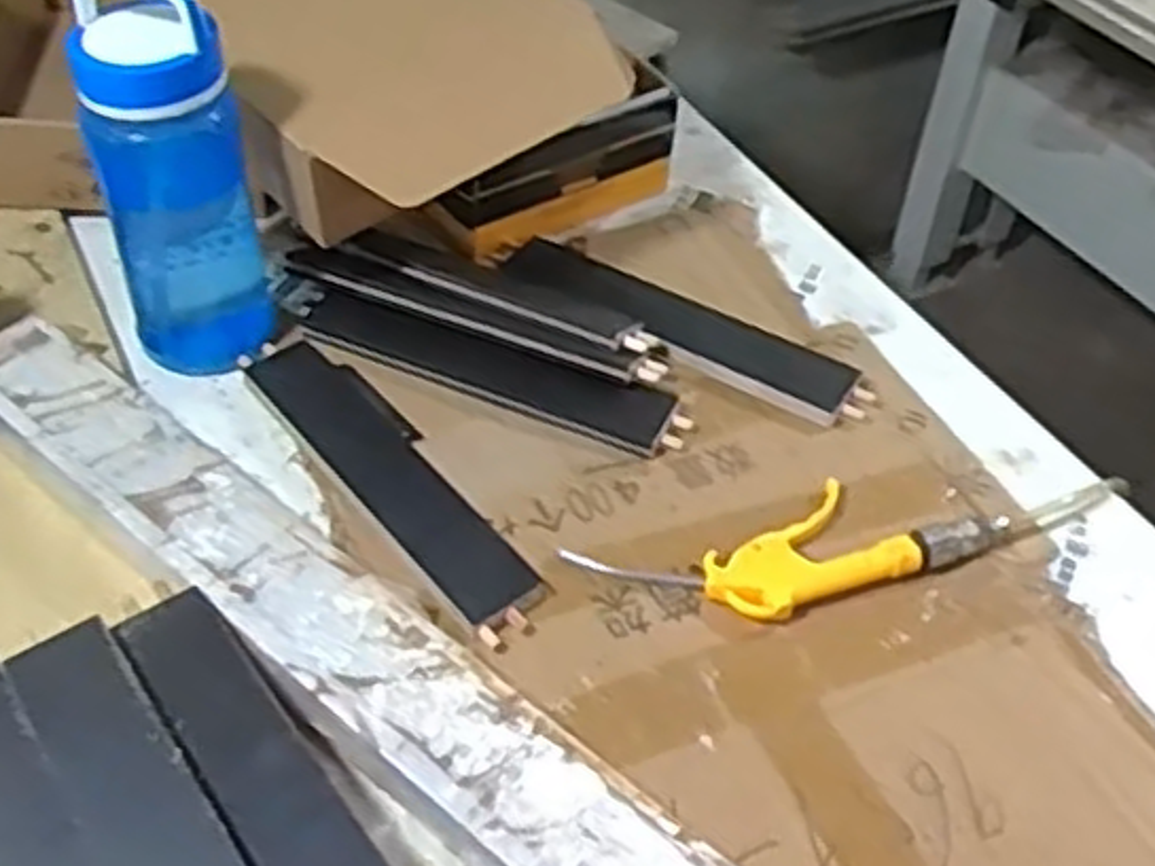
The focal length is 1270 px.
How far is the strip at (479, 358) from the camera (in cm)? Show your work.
Edges: (284, 307), (674, 431)
Actual span ≈ 29.9 cm
Span in the image = √((674 - 284)² + (431 - 307)²) = 409 px
Distance from the camera = focal length · actual span / span in the image = 1270 · 29.9 / 409 = 92.8 cm
